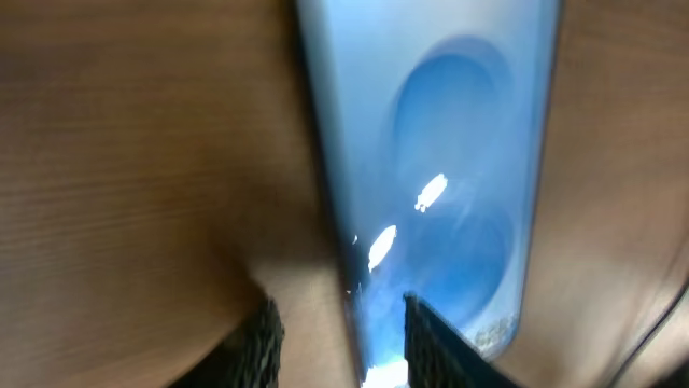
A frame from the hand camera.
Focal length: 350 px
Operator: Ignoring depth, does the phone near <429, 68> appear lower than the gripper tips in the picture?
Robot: No.
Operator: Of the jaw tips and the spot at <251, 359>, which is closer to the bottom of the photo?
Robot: The spot at <251, 359>.
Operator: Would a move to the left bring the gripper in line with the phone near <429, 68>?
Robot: No.
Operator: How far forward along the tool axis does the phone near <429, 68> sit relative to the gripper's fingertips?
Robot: Approx. 2.8cm.
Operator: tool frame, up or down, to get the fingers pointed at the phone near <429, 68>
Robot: Up.
